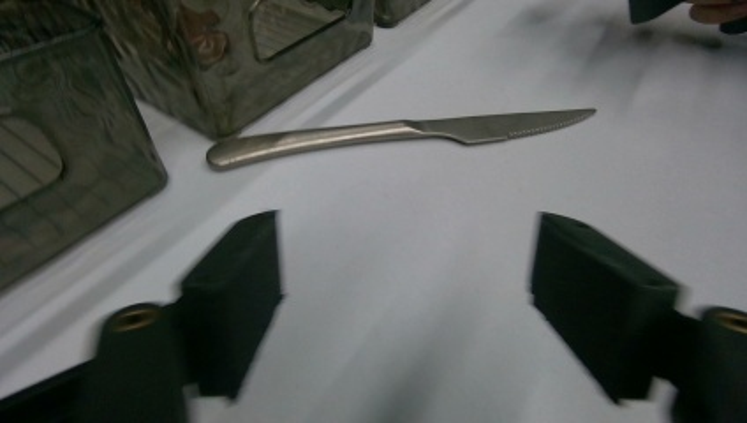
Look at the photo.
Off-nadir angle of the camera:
40°
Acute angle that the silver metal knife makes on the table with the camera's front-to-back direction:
74°
